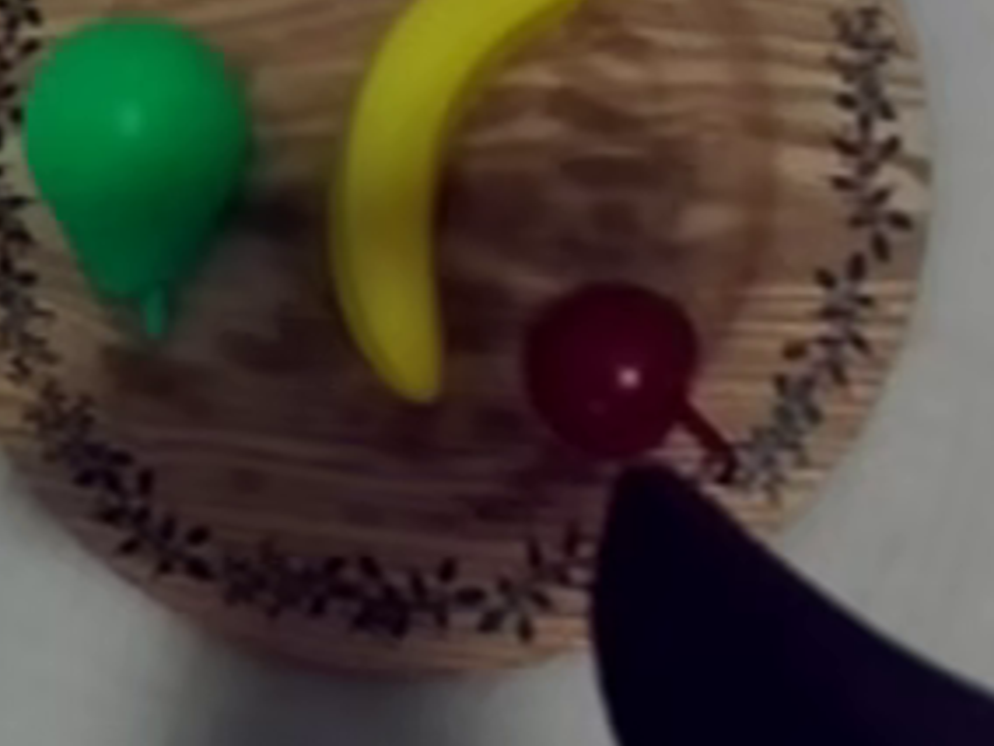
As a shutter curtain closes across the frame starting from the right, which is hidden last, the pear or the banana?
the pear
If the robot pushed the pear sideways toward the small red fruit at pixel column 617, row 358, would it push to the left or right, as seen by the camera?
right
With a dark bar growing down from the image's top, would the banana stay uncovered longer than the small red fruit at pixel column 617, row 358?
no
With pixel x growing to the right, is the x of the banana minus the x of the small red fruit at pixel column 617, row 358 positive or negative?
negative
